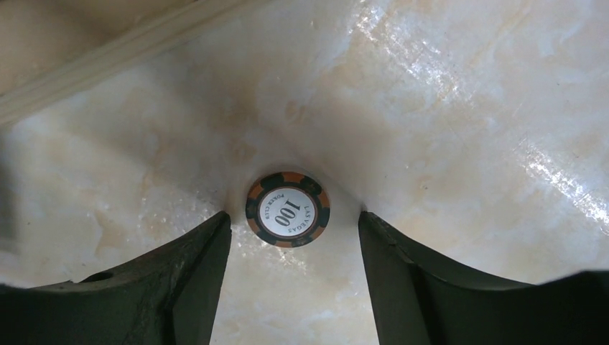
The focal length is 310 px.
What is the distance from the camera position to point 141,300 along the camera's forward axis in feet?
0.212

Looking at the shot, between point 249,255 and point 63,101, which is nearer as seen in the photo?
point 63,101

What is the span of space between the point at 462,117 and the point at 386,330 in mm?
91

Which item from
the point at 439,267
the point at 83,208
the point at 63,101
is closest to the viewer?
the point at 439,267

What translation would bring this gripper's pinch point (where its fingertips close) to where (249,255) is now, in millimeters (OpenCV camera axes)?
(-25, 21, 11)

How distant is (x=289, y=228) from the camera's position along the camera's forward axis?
0.149 meters

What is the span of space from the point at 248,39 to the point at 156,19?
34 millimetres

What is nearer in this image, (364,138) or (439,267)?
(439,267)

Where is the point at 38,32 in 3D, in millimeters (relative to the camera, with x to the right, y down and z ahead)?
(-102, -54, 117)

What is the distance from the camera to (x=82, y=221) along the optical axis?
0.152 m

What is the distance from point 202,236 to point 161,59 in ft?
0.237

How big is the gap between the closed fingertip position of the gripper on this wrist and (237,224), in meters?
0.030

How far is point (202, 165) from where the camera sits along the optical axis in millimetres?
141

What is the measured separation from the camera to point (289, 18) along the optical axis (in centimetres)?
11.7

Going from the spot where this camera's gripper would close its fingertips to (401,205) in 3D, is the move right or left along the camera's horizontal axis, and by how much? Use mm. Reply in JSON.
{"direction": "right", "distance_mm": 51}

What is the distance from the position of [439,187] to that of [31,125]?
0.184 meters

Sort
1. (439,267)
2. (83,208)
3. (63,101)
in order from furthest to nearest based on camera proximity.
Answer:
(83,208) → (63,101) → (439,267)

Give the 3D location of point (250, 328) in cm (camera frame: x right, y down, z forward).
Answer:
(-3.2, 9.0, 18.1)

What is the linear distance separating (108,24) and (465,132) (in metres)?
0.151

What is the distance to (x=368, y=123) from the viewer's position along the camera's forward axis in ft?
0.438

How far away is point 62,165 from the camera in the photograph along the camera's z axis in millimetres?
140

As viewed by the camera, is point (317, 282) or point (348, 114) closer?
point (348, 114)

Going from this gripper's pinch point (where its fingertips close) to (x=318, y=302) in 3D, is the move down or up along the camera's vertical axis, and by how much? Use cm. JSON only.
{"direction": "down", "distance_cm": 5.1}

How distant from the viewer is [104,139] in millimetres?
135

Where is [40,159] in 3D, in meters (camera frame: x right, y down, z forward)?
(-0.120, -0.007, 0.139)

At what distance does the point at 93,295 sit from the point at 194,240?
53 millimetres

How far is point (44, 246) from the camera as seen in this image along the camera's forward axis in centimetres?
15.7
